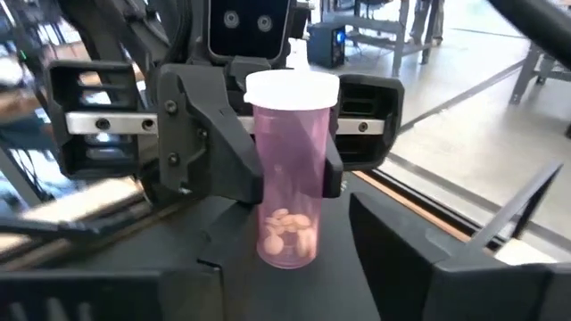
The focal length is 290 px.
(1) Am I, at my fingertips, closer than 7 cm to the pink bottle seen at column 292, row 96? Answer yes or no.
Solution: yes
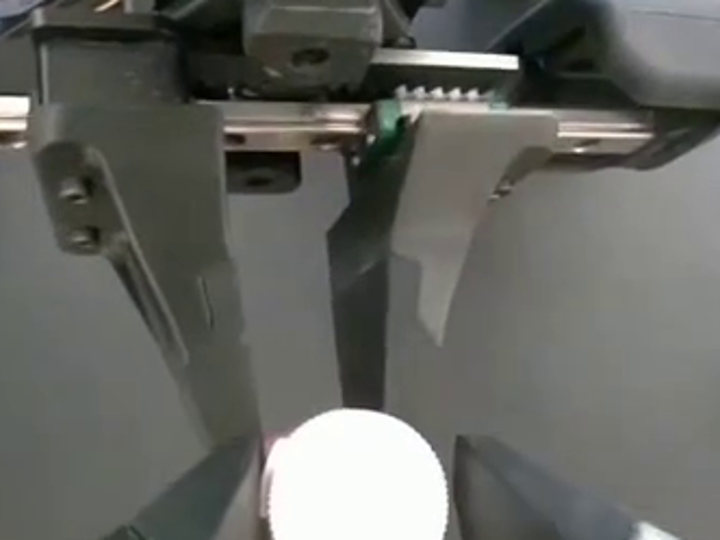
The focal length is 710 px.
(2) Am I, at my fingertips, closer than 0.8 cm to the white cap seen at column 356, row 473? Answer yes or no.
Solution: no
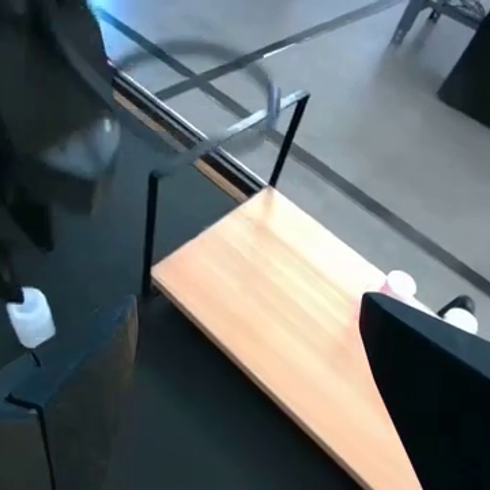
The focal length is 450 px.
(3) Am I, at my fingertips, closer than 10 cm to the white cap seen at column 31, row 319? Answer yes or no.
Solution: no
